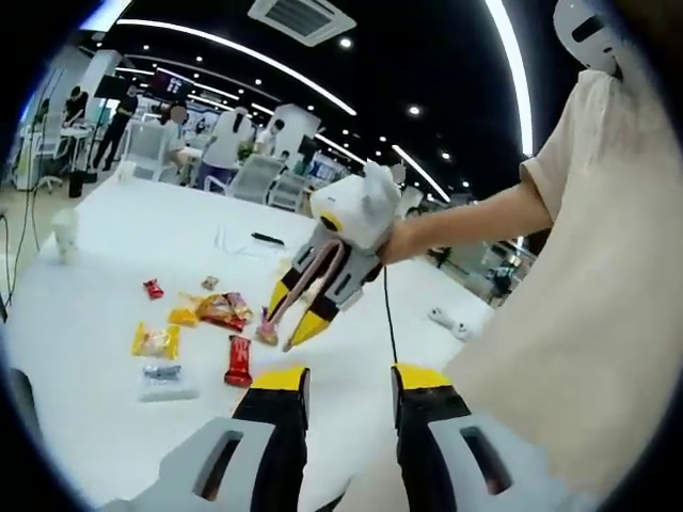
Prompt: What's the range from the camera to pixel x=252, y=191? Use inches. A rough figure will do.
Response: About 71 inches

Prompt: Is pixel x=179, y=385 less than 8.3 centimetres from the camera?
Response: No

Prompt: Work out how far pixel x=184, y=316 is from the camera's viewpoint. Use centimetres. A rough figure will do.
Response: About 27 centimetres

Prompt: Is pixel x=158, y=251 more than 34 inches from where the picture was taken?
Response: No

